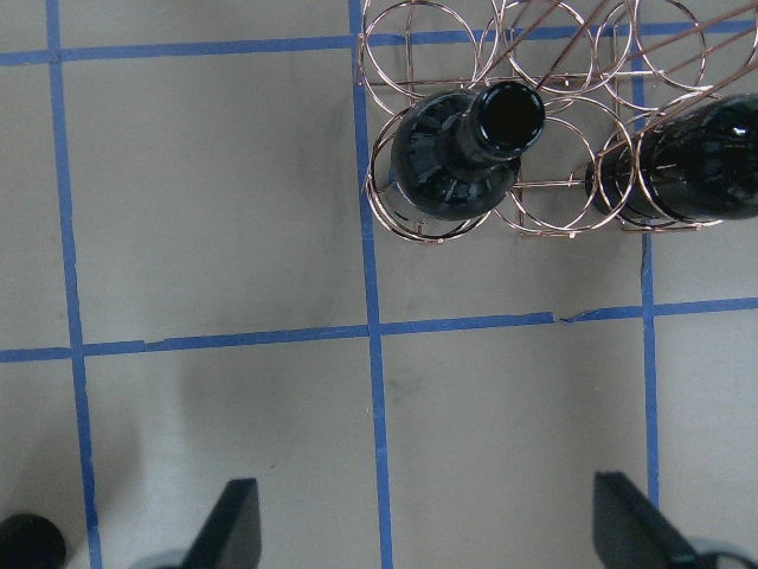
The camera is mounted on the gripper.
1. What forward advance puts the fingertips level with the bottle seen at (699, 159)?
Roughly 15.4 centimeters.
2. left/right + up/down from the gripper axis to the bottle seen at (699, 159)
The gripper should go 16.4 centimeters right and 11.5 centimeters up.
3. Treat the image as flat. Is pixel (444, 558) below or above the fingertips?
In the image, pixel (444, 558) is below the fingertips.
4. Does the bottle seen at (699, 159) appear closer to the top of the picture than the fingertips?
Yes.
